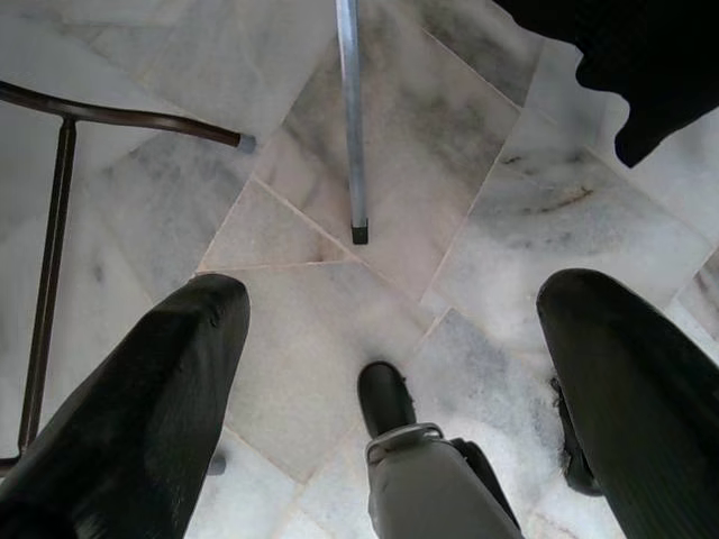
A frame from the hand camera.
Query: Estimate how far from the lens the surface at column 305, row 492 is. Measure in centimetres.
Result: roughly 63.1 cm
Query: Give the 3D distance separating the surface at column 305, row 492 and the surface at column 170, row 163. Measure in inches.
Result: roughly 20.2 in
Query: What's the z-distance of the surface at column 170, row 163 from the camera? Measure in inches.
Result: roughly 26.5 in
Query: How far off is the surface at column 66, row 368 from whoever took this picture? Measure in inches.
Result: roughly 25.6 in
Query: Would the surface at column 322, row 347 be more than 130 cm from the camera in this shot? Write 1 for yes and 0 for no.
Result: 0
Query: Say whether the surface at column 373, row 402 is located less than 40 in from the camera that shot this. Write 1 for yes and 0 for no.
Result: 1
